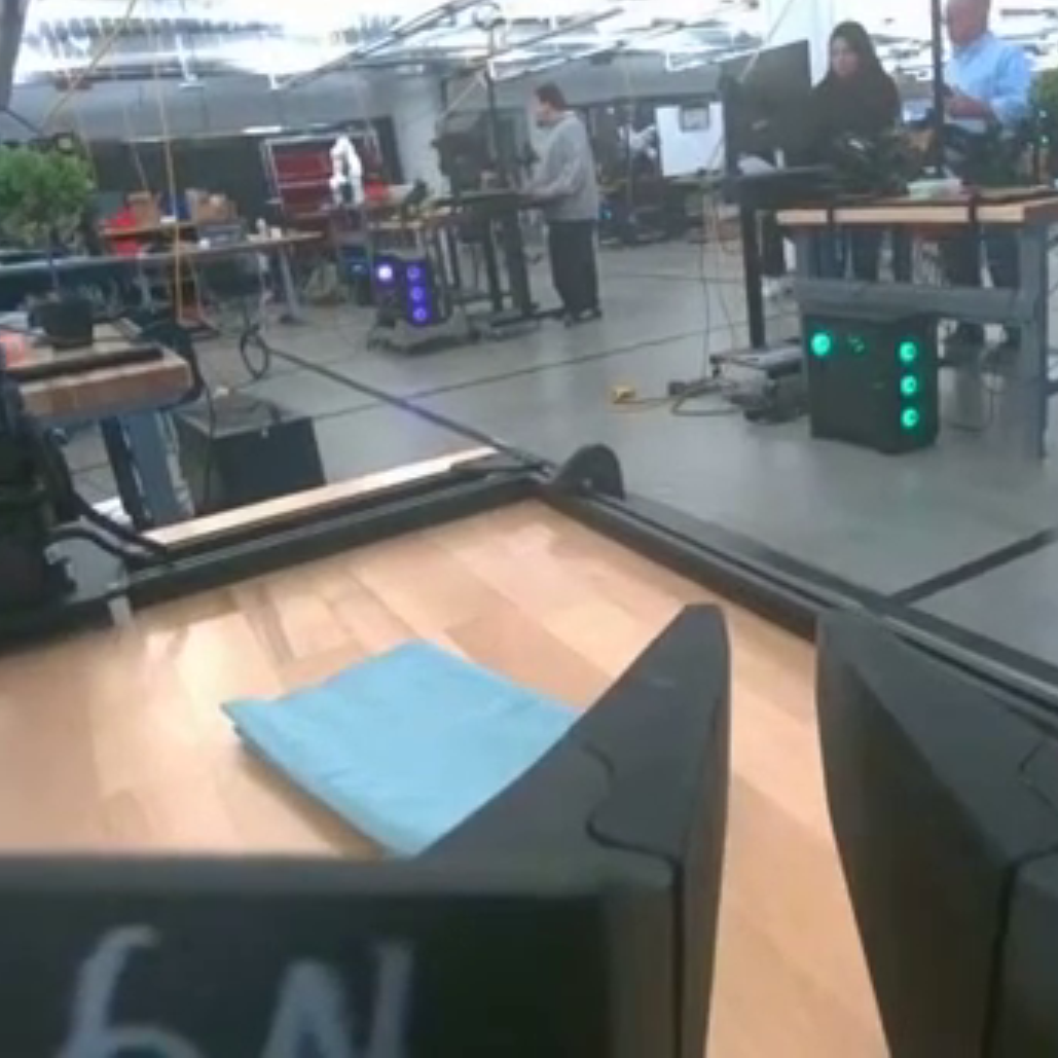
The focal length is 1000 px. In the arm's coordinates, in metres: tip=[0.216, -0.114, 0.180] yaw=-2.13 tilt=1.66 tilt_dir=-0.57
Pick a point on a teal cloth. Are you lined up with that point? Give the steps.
Teal cloth: pixel (402, 735)
Where the gripper would land, going straight down: below the picture
Error right in the picture ~ -0.162 m
Error up in the picture ~ 0.316 m
Picture right, in the arm's axes = (cos(yaw), sin(yaw)) = (cos(-2.13), sin(-2.13)) = (-0.531, -0.848)
Picture up, in the arm's axes = (-sin(yaw), cos(yaw)) = (0.848, -0.531)
Move = error right * picture right + error up * picture up = -0.162 * (-0.531, -0.848) + 0.316 * (0.848, -0.531) = (0.354, -0.030) m
New position = tip + move = (0.216, -0.114) + (0.354, -0.030) = (0.570, -0.144) m
Length of the move = sqrt(0.354**2 + (-0.030)**2) = 0.355 m
Lined up (within 0.02 m)? 0.355 >= 0.02, so no
